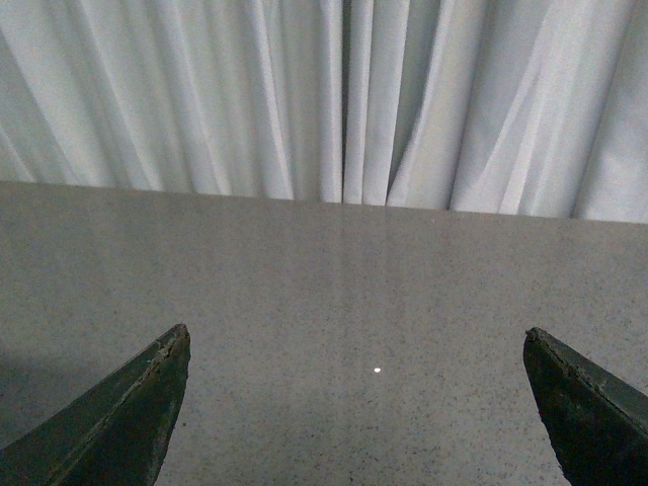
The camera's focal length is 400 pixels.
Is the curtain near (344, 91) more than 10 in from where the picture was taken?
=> yes
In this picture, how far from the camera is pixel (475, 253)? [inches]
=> 21.8 in
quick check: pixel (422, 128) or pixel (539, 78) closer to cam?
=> pixel (539, 78)
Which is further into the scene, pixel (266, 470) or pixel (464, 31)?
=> pixel (464, 31)
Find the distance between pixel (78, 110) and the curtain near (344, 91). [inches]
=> 19.6 in
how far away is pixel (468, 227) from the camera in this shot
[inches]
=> 24.3 in
